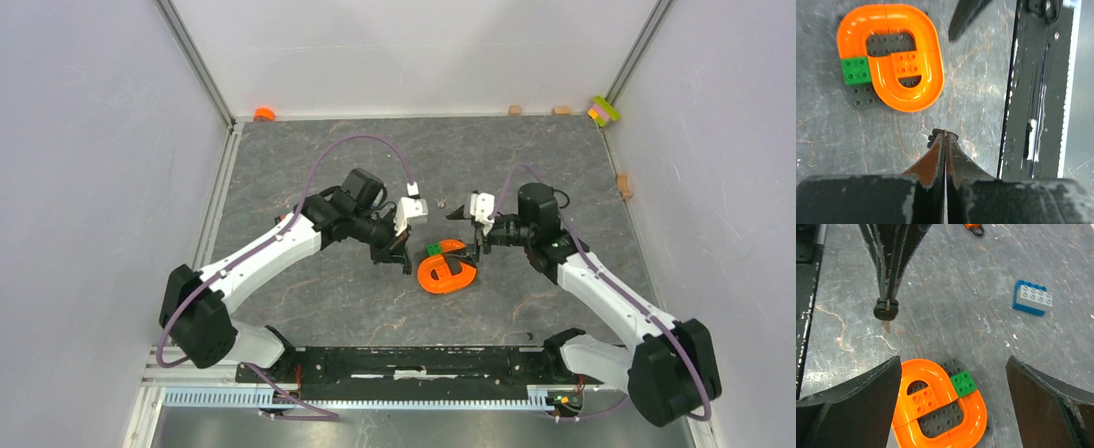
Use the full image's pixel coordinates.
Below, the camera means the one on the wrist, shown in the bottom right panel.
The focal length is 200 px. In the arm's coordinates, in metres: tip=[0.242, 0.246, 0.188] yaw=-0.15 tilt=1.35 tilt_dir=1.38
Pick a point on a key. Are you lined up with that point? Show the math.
Key: pixel (885, 310)
Spot straight below the gripper: (933, 394)
Error right in the image ≈ -0.061 m
Error up in the image ≈ 0.061 m
Image right, in the arm's axes = (cos(yaw), sin(yaw)) = (cos(-0.15), sin(-0.15)) = (0.989, -0.149)
Image up, in the arm's axes = (-sin(yaw), cos(yaw)) = (0.149, 0.989)
Move = error right * image right + error up * image up = -0.061 * (0.989, -0.149) + 0.061 * (0.149, 0.989) = (-0.051, 0.069) m
New position = tip + move = (0.242, 0.246) + (-0.051, 0.069) = (0.191, 0.315) m
Length of the move = sqrt((-0.051)^2 + 0.069^2) = 0.086 m
Lined up (within 0.02 m)? 0.086 >= 0.02, so no
